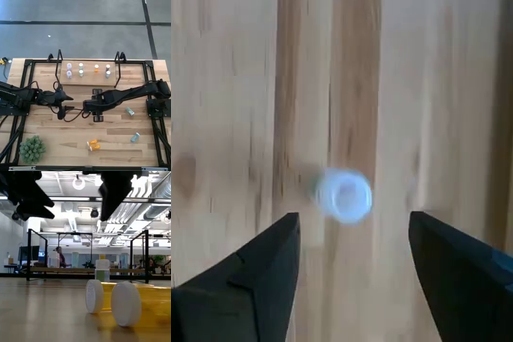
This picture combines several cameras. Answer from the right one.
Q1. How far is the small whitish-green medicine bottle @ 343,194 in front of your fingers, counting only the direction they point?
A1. ~5 in

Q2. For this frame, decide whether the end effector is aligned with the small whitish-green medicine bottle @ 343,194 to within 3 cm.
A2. no

